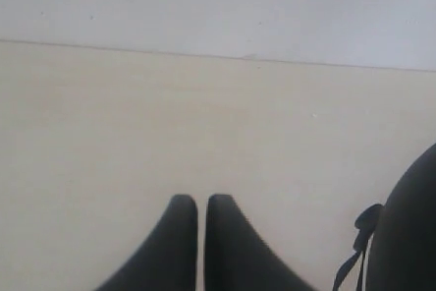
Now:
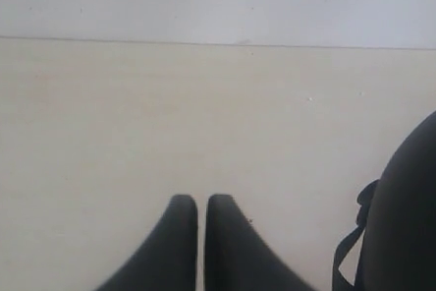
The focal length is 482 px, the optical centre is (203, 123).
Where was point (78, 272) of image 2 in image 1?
[76, 280]
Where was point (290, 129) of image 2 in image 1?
[293, 145]
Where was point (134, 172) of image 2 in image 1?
[136, 181]
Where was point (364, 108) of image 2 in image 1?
[369, 127]
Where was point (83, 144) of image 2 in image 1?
[87, 151]
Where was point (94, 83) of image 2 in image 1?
[101, 90]
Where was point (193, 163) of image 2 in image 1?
[196, 175]
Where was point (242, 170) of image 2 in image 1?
[244, 184]
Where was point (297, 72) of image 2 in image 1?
[302, 88]
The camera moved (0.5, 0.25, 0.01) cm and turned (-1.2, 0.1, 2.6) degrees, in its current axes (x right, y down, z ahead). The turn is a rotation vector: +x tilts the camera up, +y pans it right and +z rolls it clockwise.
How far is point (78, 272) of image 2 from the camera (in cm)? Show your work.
Match in image 1: (76, 280)
Lens distortion: small
Without the rotation = (76, 280) rotated by (1.2, -0.1, -2.6) degrees = (83, 275)
Parallax in x = 83 - 78 = 5 px, too small to triangulate
Depth ≈ 43.1 cm
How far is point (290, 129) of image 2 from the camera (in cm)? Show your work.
Match in image 1: (293, 145)
Lens distortion: small
Without the rotation = (293, 145) rotated by (1.2, -0.1, -2.6) degrees = (293, 131)
Parallax in x = 293 - 290 = 3 px, too small to triangulate
Depth ≈ 60.9 cm
